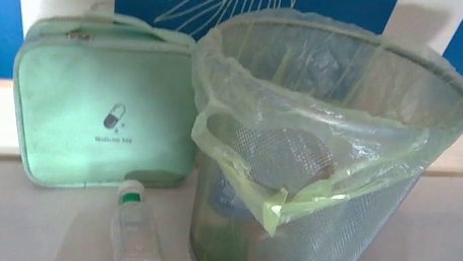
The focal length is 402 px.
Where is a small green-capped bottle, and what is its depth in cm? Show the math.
Pixel: (132, 224)
Opposite edges: (111, 227), (153, 223)
Span in the image = √((153 - 111)² + (227 - 223)²) = 42 px
Real span ≈ 5.4 cm
Depth = focal length · real span / span in the image = 402 · 5.4 / 42 = 51.7 cm
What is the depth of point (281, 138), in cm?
31.3
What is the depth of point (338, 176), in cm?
31.4
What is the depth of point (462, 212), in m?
0.72
